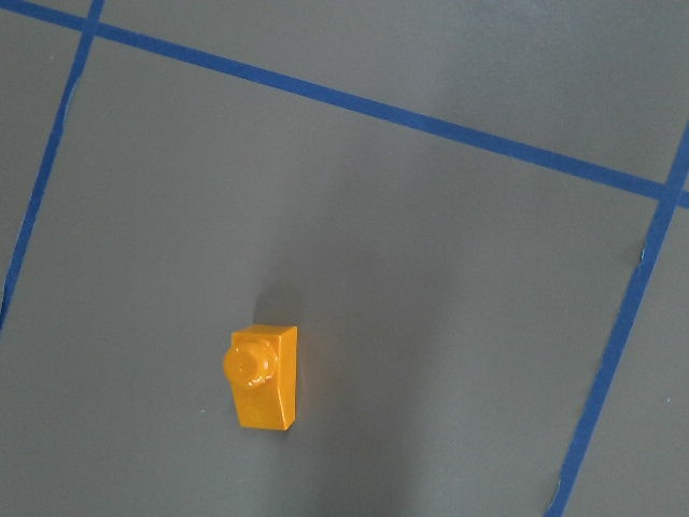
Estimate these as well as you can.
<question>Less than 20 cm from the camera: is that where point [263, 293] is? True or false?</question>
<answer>False.</answer>
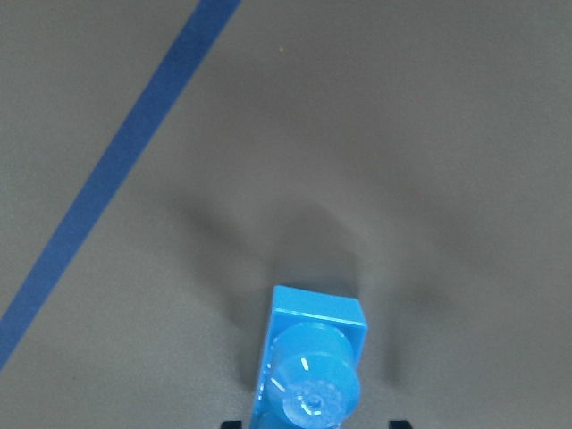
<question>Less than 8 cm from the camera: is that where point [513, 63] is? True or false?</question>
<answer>False.</answer>
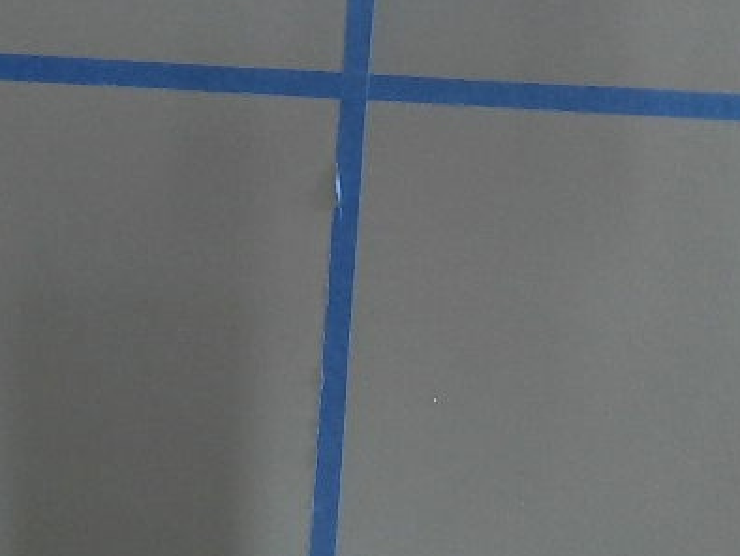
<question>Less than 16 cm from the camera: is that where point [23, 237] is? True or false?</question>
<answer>False.</answer>
